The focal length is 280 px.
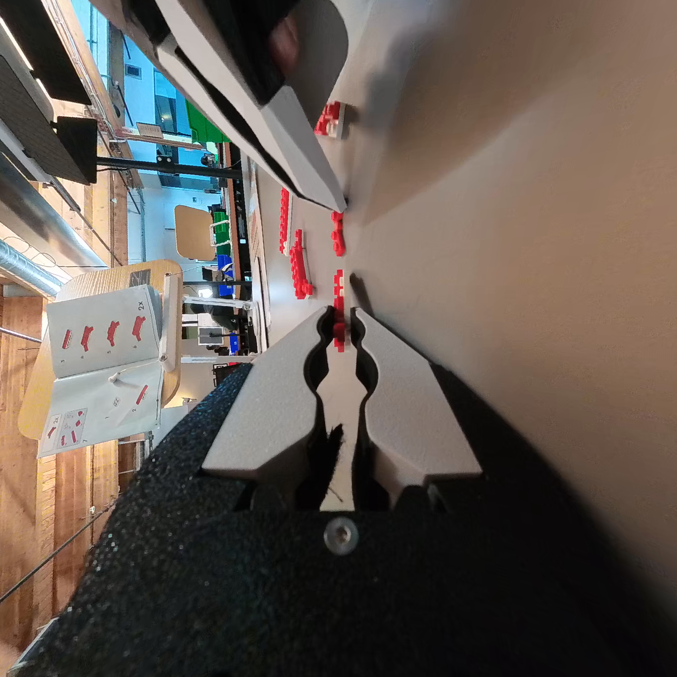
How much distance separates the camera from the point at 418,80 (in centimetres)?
10.0

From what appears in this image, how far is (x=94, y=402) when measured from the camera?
0.445 meters

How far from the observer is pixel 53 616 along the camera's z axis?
3.695 m

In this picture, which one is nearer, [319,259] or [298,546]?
[298,546]

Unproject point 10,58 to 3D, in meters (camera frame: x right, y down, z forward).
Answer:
(-0.541, -0.462, 0.468)

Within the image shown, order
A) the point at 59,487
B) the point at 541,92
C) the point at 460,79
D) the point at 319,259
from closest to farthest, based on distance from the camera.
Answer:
1. the point at 541,92
2. the point at 460,79
3. the point at 319,259
4. the point at 59,487

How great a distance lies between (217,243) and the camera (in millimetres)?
2086

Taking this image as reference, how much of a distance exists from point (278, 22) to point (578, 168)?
11.3 cm

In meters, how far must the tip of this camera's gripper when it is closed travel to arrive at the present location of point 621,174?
0.114

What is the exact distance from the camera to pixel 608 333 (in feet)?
0.181

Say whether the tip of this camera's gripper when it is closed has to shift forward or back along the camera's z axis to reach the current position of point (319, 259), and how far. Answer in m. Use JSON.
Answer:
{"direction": "forward", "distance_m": 0.061}

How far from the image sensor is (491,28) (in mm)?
73

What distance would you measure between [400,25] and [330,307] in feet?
0.364

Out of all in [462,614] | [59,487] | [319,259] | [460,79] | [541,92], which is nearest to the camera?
[462,614]

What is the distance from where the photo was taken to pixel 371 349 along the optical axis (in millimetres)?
102

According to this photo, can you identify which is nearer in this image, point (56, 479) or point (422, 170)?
point (422, 170)

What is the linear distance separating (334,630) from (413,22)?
167 mm

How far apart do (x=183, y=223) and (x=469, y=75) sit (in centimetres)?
215.1

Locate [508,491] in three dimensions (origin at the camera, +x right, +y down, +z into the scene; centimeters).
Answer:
(3.6, 3.3, 6.0)

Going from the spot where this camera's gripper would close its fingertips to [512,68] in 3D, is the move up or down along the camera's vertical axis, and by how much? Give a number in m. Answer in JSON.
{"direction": "up", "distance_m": 0.051}

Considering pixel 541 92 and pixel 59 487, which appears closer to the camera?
pixel 541 92

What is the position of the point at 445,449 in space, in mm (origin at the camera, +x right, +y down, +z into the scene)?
(26, 27, 68)

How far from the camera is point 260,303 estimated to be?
547mm

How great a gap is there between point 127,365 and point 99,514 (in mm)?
5901

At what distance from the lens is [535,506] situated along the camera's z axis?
0.190 feet

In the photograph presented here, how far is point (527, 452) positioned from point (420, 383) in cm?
3.1

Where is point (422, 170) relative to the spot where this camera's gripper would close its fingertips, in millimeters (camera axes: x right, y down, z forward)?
(30, -45, -51)
